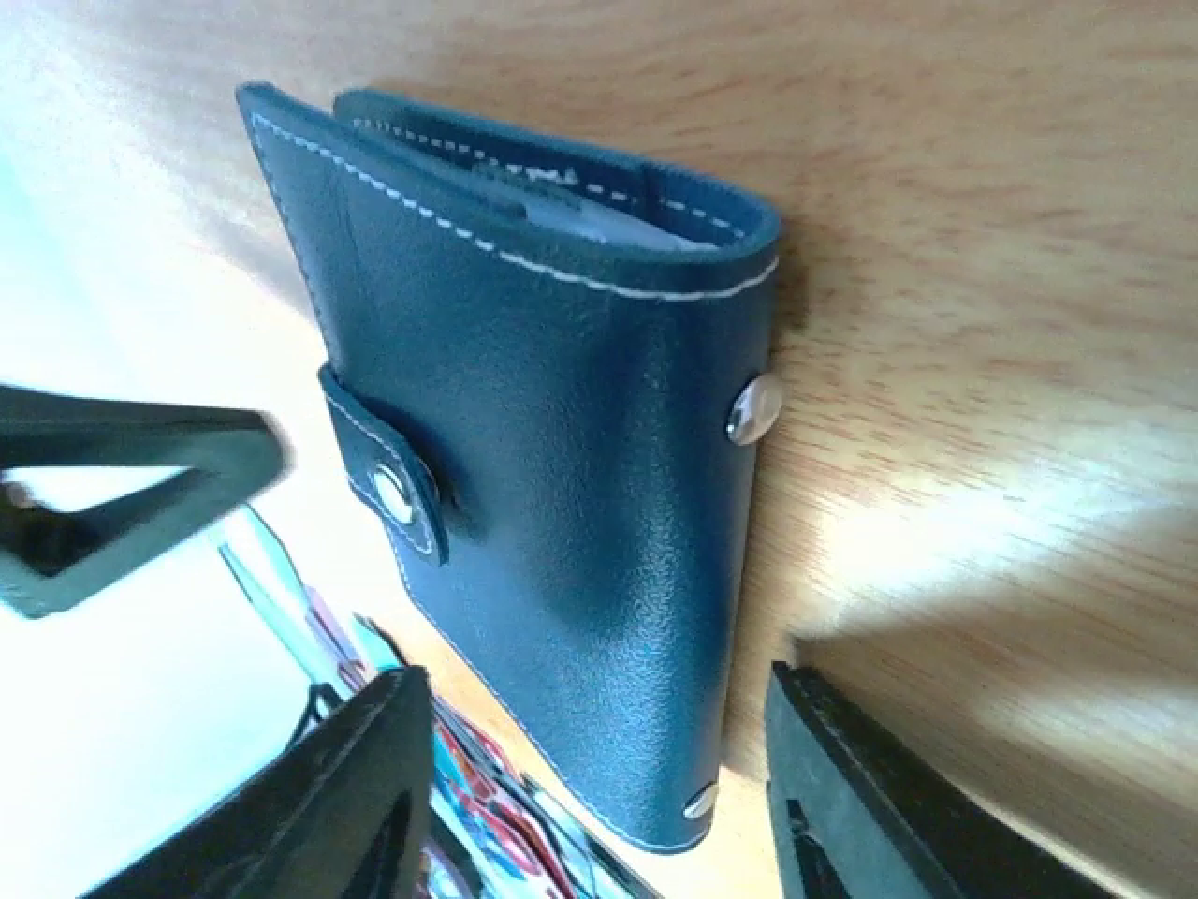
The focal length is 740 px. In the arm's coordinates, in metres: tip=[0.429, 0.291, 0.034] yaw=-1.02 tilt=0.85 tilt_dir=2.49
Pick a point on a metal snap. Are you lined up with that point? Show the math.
Metal snap: pixel (755, 412)
Going straight down, the gripper lands at: (598, 705)
Gap right in the image ≈ 0.009 m
Gap up in the image ≈ 0.049 m
Image right, in the arm's axes = (cos(yaw), sin(yaw)) = (cos(-1.02), sin(-1.02)) = (0.523, -0.852)
Image up, in the arm's axes = (-sin(yaw), cos(yaw)) = (0.852, 0.523)
Move = gap right · image right + gap up · image up = 0.009 · (0.523, -0.852) + 0.049 · (0.852, 0.523) = (0.046, 0.018) m
New position = tip + move = (0.429, 0.291) + (0.046, 0.018) = (0.475, 0.309) m
Length of the move = √(0.046² + 0.018²) = 0.049 m
Lined up (within 0.02 m)? 0.049 ≥ 0.02, so no
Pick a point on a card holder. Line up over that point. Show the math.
Card holder: pixel (543, 308)
Going straight down, the gripper lands at: (598, 705)
Gap right in the image ≈ -0.006 m
Gap up in the image ≈ 0.058 m
Image right, in the arm's axes = (cos(yaw), sin(yaw)) = (cos(-1.02), sin(-1.02)) = (0.523, -0.852)
Image up, in the arm's axes = (-sin(yaw), cos(yaw)) = (0.852, 0.523)
Move = gap right · image right + gap up · image up = -0.006 · (0.523, -0.852) + 0.058 · (0.852, 0.523) = (0.046, 0.035) m
New position = tip + move = (0.429, 0.291) + (0.046, 0.035) = (0.475, 0.326) m
Length of the move = √(0.046² + 0.035²) = 0.058 m
Already lined up (within 0.02 m)? 0.058 ≥ 0.02, so no
